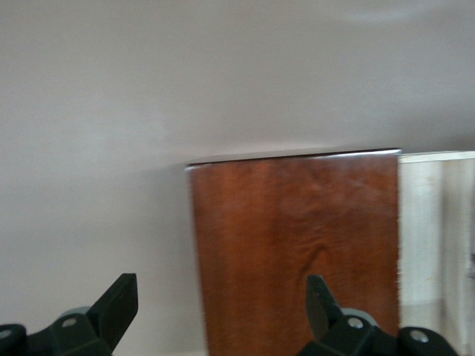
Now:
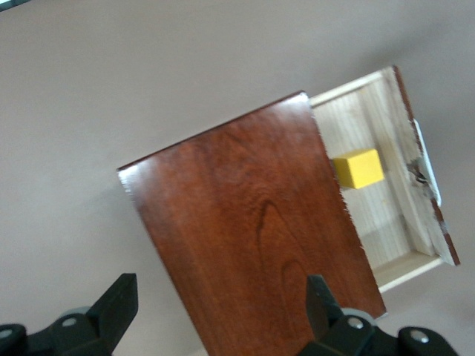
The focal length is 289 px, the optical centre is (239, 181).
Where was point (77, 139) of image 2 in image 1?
[144, 111]
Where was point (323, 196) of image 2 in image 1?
[379, 261]
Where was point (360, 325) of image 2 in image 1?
on the gripper
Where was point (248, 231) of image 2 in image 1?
[292, 269]
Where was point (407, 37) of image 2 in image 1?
out of view
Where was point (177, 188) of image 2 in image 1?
[238, 203]
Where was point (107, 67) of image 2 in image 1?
[196, 52]
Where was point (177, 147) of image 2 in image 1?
[252, 163]
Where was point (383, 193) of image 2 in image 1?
[431, 272]
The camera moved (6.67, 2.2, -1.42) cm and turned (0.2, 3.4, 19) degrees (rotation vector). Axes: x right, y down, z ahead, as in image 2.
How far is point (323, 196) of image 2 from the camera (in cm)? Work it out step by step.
Same point in image 1: (379, 261)
Lens distortion: small
Corrected for the turn = (379, 261) rotated by (-0.2, -3.4, -19) degrees = (377, 214)
Parallax in x = 377 - 323 = 54 px
Pixels from centre = 377 - 239 = 138 px
Depth = (focal length × move right - pixels from centre × move ahead) / parallax = (289 × 6.67 - 138 × (-1.42)) / 54 = (1927.63 - (-195.96)) / 54 = 2123.59 / 54 = 39.3 cm
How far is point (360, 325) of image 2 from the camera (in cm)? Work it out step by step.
Same point in image 1: it moves with the camera, so can't triangulate
Depth ≈ 10.2 cm
